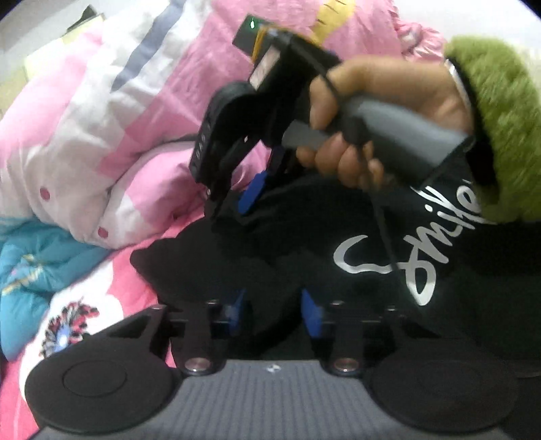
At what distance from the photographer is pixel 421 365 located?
0.172ft

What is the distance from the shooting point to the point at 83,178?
22.7 cm

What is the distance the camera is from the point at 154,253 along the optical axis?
251mm

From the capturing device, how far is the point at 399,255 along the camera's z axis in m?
0.173

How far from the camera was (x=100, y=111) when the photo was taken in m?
0.212

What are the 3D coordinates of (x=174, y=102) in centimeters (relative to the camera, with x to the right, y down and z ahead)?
(-12.0, -16.0, 26.8)

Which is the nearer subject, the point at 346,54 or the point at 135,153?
the point at 135,153

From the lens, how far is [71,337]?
8.03 inches

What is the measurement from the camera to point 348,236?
20.8cm

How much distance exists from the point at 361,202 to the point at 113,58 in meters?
0.346

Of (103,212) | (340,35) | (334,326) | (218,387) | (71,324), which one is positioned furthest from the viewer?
(340,35)

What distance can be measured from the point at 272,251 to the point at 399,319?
145mm

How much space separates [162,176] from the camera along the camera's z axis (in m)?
0.279

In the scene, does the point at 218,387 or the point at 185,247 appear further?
the point at 185,247

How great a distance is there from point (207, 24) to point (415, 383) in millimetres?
423

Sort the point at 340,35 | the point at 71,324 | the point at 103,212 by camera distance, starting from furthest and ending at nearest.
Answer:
the point at 340,35, the point at 103,212, the point at 71,324

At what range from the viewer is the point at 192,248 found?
0.246 metres

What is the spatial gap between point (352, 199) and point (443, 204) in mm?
92

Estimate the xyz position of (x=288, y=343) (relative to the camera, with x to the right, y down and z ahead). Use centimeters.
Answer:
(1.0, 6.9, 14.7)

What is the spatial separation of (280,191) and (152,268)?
6.41 inches

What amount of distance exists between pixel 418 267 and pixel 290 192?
0.536 feet

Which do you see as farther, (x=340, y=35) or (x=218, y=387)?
(x=340, y=35)

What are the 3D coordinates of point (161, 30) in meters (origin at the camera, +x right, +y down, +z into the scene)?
(-0.153, -0.279, 0.242)
